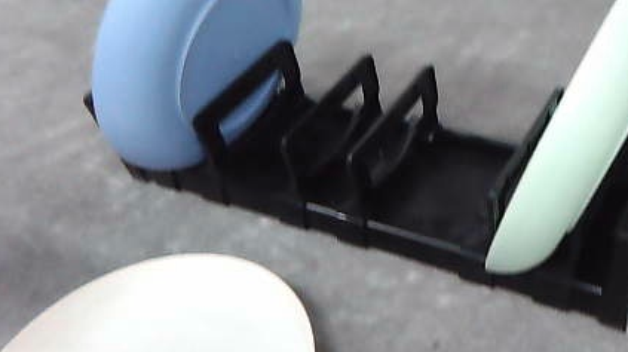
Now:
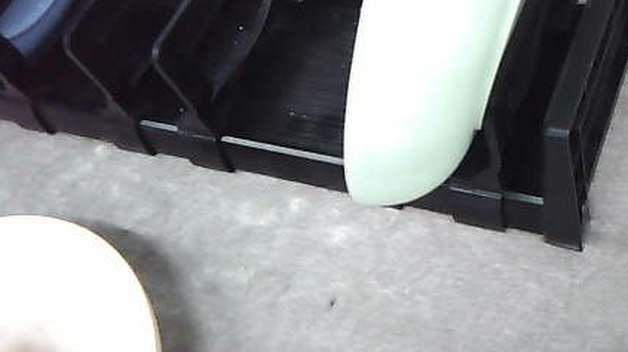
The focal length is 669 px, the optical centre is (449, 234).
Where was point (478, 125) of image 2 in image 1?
[571, 225]
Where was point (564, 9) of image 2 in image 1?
[625, 172]
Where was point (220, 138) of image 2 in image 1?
[366, 222]
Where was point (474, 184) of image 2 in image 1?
[554, 273]
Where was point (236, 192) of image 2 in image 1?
[368, 262]
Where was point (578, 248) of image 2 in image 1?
[622, 329]
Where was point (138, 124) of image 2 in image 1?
[305, 204]
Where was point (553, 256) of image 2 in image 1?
[603, 332]
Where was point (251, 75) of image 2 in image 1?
[391, 183]
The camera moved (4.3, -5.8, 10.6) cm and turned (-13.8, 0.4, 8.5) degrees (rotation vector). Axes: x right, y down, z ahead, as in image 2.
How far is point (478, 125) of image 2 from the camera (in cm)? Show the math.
Match in image 1: (571, 225)
Lens distortion: small
Without the rotation = (571, 225) rotated by (13.8, -0.4, -8.5) degrees = (555, 42)
Shift in y = 42 - 125 = -83 px
Pixels from centre = 42 - 234 = -192 px
Depth = (focal length × move down - pixels from centre × move ahead) / shift = (669 × (-5.8) - (-192) × 10.6) / (-83) = (-3880.2 - (-2035.2)) / (-83) = -1845 / (-83) = 22.2 cm
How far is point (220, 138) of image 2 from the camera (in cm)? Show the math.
Match in image 1: (366, 222)
Lens distortion: small
Without the rotation = (366, 222) rotated by (13.8, -0.4, -8.5) degrees = (345, 71)
Shift in x = 345 - 220 = 125 px
Pixels from centre = 345 - 449 = -104 px
Depth = (focal length × move right - pixels from centre × move ahead) / shift = (669 × 4.3 - (-104) × 10.6) / 125 = (2876.7 - (-1102.4)) / 125 = 3979.1 / 125 = 31.8 cm
